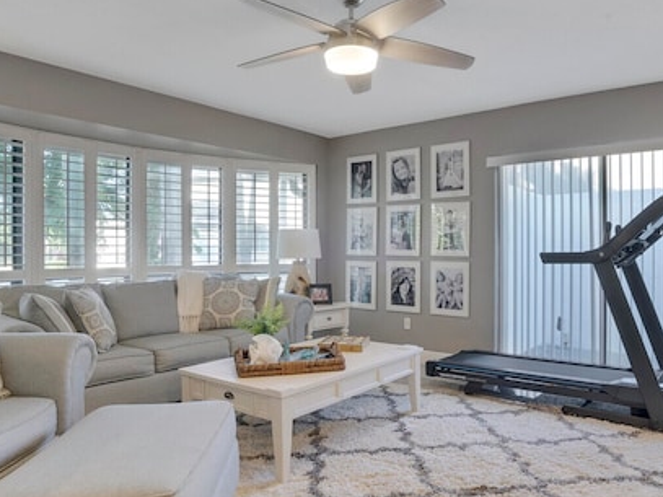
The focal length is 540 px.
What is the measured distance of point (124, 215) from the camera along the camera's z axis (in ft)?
14.9

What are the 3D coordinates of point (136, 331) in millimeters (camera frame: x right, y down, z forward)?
(-1387, 590, 3978)

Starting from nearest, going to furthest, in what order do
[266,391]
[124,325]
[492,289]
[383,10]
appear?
[383,10]
[266,391]
[124,325]
[492,289]

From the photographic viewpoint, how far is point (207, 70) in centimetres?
374

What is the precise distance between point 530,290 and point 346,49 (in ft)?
9.61

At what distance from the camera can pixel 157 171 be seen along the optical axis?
15.5ft

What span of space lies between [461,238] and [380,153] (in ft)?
4.12

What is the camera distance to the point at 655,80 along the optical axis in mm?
3719

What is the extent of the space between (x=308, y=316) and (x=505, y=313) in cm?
173

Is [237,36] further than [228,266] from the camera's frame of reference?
No

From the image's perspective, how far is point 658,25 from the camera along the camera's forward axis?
9.06 ft

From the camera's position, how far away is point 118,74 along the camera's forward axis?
152 inches

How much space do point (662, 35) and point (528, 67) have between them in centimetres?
83

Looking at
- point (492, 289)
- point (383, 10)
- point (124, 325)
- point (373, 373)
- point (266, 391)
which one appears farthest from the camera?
point (492, 289)

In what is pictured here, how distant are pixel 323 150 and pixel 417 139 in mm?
1166

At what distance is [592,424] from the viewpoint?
3.28 meters

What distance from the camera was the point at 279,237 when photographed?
200 inches

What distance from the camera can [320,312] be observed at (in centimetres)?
504

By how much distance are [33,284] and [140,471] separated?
9.14 ft

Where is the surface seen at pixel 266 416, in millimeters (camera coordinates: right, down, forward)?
(-309, 811, 2660)

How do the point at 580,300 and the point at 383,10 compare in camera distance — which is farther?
the point at 580,300

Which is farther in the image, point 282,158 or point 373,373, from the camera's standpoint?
point 282,158

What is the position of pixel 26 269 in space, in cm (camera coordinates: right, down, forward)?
(-213, 14, 396)
